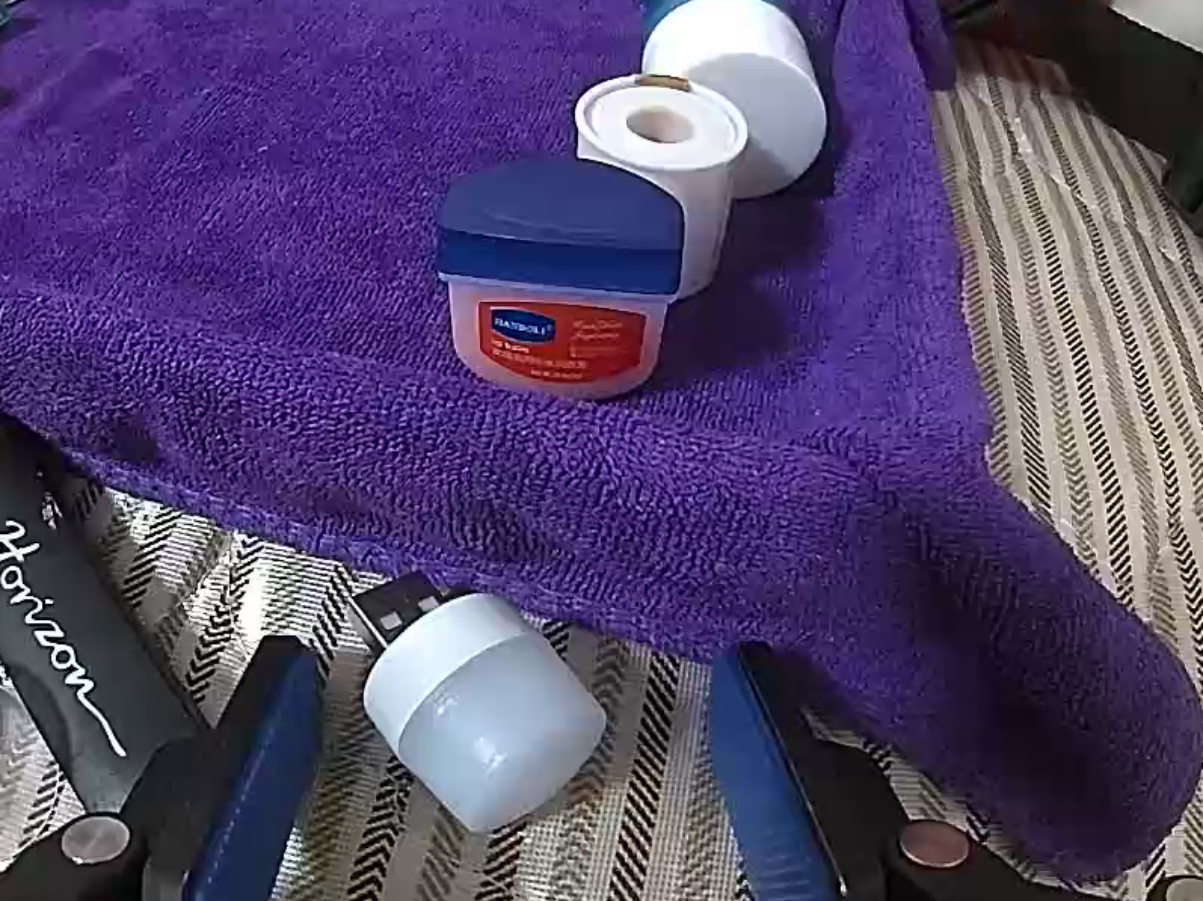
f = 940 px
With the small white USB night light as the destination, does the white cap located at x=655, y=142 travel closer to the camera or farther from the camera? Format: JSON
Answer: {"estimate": "closer"}
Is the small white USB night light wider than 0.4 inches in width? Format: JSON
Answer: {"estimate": true}
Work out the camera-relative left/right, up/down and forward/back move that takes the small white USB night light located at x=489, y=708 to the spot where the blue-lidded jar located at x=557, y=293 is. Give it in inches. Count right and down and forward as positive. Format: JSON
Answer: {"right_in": 0.4, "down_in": -2.0, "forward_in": 1.1}
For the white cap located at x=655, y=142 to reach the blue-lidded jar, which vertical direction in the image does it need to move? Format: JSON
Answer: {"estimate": "down"}
